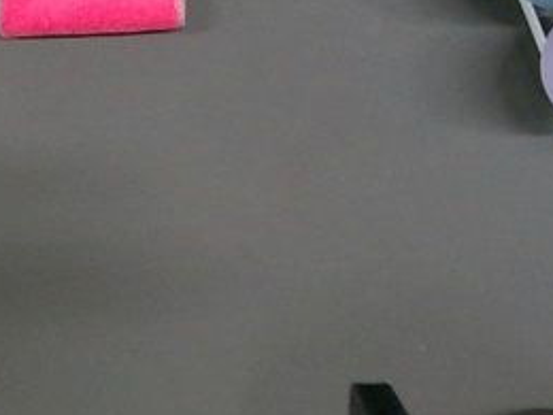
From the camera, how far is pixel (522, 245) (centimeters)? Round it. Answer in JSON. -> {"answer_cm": 61}
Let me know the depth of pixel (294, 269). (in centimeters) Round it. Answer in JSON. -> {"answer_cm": 60}
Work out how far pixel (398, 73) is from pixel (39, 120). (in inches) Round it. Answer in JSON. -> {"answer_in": 10}
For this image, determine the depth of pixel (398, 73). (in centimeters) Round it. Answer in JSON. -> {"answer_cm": 56}
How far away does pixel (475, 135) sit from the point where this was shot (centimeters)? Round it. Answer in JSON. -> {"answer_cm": 58}
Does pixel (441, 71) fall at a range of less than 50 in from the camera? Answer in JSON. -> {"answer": true}
